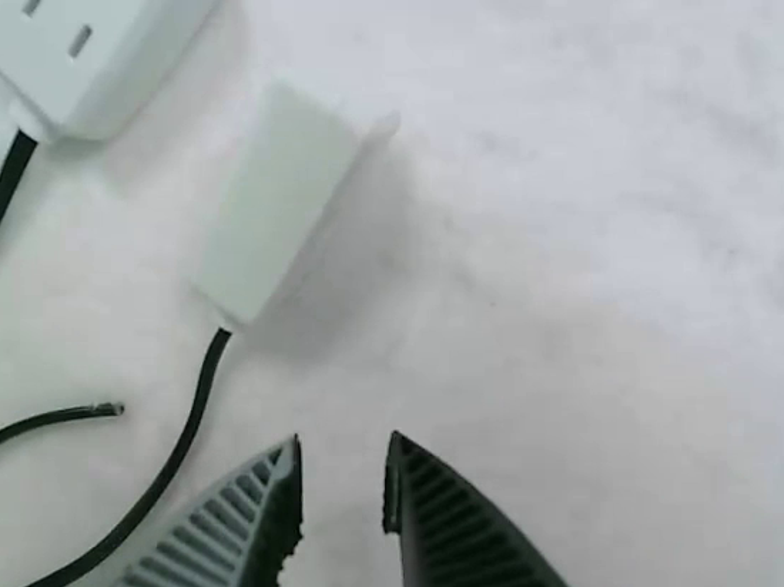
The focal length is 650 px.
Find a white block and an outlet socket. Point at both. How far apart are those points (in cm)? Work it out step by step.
White block: at (275, 201), depth ≈ 13.4 cm
Outlet socket: at (97, 56), depth ≈ 13.7 cm
Offset across the image ≈ 4.9 cm
Depth offset = 13.7 − 13.4 = 0.3 cm
Total distance = √(offset across the image² + depth offset²) = √(4.9² + 0.3²) = 4.9 cm
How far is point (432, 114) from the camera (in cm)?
13.6
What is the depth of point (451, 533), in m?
0.107
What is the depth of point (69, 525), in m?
0.173
